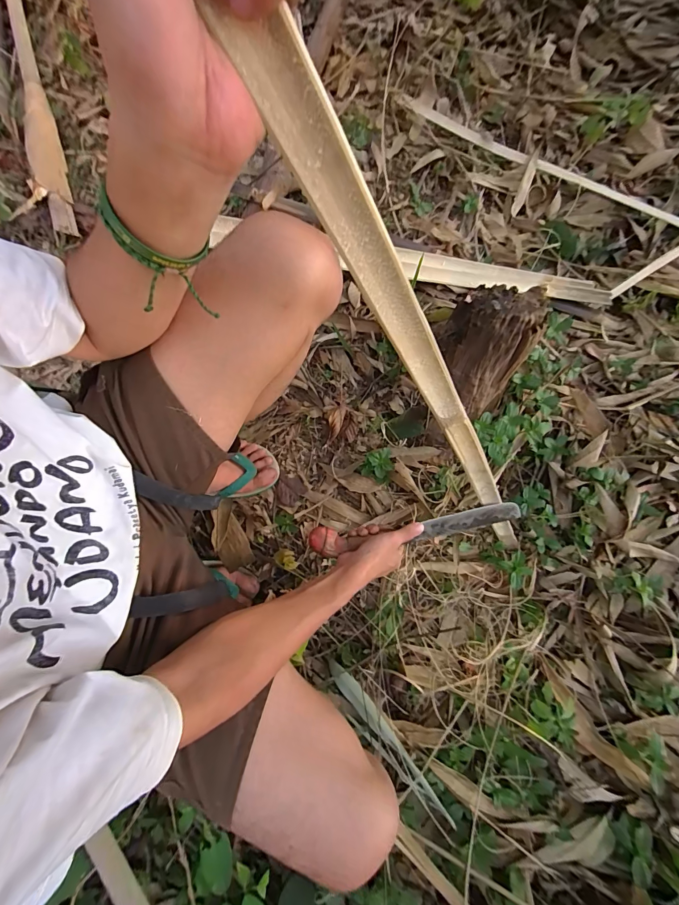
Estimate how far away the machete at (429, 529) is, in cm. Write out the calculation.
Opposite edges: (310, 544), (520, 514)
Actual span ≈ 32.9 cm
Span in the image = sqrt((520 - 310)^2 + (544 - 514)^2) = 212 px
Focal length ≈ 350 px
Depth = focal length * actual span / span in the image = 350 * 32.9 / 212 = 54.3 cm
